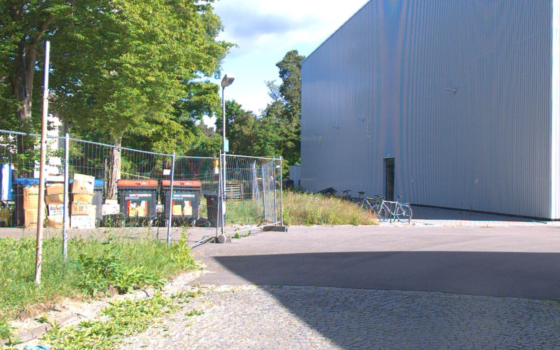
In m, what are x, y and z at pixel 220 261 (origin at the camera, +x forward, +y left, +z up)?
(12.11, 1.13, -1.57)

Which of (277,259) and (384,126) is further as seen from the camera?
(384,126)

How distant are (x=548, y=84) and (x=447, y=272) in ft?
56.0

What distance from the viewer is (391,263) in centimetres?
1123

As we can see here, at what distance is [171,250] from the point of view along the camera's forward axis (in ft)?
35.3

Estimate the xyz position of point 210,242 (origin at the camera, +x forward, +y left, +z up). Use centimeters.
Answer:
(1504, 163, -152)

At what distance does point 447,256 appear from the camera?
12.5 metres

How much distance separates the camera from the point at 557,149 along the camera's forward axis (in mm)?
24263

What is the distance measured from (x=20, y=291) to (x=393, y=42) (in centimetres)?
3801

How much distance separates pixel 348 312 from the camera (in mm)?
7277

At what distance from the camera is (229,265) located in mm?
11368

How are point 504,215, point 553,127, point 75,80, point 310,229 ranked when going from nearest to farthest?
1. point 310,229
2. point 75,80
3. point 553,127
4. point 504,215

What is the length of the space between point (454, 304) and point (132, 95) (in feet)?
61.8

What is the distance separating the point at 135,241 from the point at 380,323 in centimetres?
472

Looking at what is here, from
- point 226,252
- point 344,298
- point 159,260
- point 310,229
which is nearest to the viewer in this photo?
point 344,298

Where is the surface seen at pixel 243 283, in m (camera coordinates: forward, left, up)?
(9.35, 0.54, -1.52)

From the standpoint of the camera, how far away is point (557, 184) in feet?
79.6

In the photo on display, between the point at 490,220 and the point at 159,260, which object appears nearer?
the point at 159,260

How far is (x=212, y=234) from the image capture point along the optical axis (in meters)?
17.0

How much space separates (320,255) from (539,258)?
4.40 meters

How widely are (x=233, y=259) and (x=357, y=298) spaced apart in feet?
15.5

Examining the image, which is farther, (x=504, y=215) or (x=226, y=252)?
(x=504, y=215)

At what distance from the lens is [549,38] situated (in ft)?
80.3
